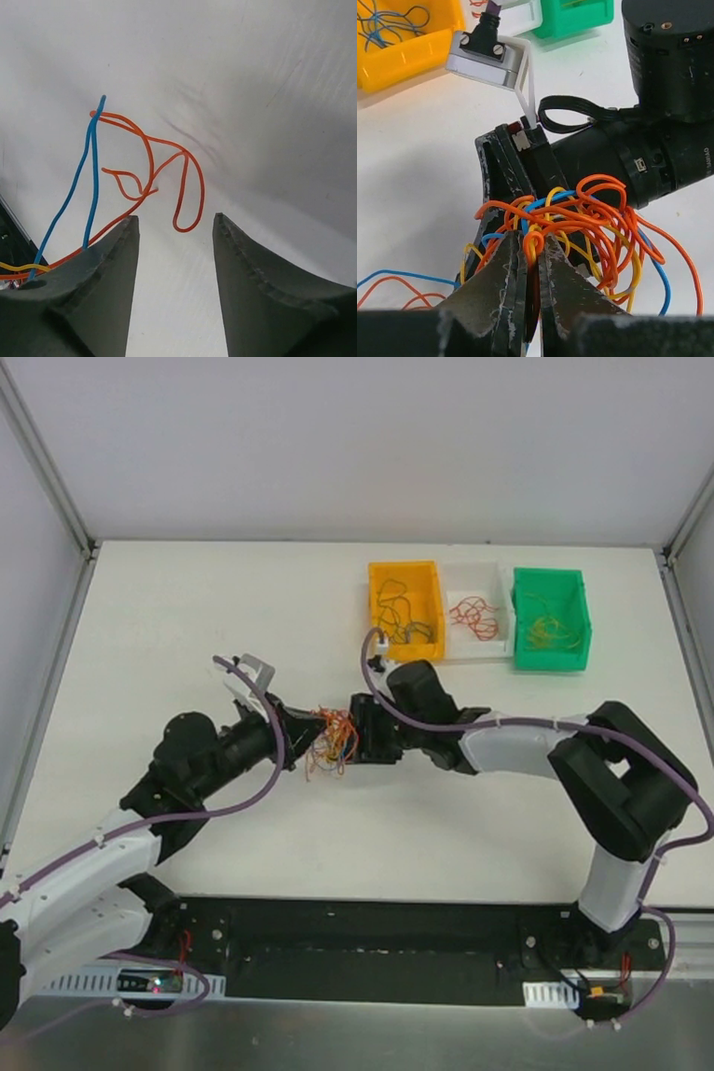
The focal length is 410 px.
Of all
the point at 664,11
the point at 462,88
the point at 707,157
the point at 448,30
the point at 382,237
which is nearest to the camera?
the point at 664,11

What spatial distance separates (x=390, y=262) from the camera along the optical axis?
29.4cm

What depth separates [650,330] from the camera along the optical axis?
0.104ft

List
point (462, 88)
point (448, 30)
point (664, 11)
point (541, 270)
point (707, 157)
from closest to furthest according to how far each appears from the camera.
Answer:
point (541, 270) → point (664, 11) → point (707, 157) → point (448, 30) → point (462, 88)

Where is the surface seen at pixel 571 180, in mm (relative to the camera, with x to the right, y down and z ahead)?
(19, 1, 216)

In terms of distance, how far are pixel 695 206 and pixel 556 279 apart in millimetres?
401

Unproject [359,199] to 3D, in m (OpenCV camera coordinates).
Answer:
(-0.135, 0.016, 0.310)

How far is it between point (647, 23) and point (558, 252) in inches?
4.40

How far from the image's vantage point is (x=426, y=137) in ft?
1.195

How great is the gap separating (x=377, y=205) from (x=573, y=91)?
0.868 ft

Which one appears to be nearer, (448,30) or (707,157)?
(707,157)

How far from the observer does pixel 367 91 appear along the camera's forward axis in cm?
34.1

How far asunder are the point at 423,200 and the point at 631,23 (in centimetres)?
22.0

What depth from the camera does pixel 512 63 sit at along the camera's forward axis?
0.724 feet

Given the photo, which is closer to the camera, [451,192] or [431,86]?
[451,192]

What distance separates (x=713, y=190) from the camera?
481 mm

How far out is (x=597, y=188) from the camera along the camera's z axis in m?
0.202

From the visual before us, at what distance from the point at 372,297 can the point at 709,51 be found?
0.253m

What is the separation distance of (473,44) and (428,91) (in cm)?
18.8

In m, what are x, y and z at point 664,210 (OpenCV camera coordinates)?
(0.139, 0.034, 0.433)

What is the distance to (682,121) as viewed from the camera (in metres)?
0.207

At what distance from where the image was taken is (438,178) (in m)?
0.347

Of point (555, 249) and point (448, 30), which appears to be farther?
point (448, 30)
